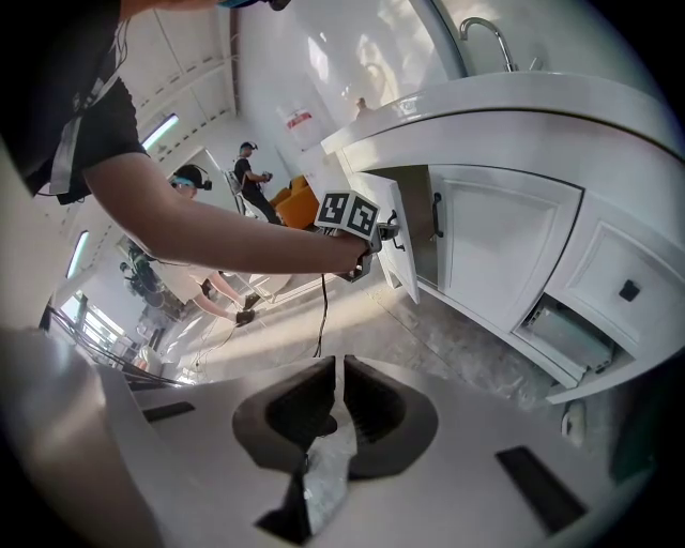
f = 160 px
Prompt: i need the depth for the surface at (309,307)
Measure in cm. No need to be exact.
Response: 113 centimeters

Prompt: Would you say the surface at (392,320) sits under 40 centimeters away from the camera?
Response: nope

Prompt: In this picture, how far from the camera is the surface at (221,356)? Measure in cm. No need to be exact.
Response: 117 centimeters

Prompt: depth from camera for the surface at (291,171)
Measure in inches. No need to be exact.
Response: 103 inches

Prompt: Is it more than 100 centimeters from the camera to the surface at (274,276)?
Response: yep

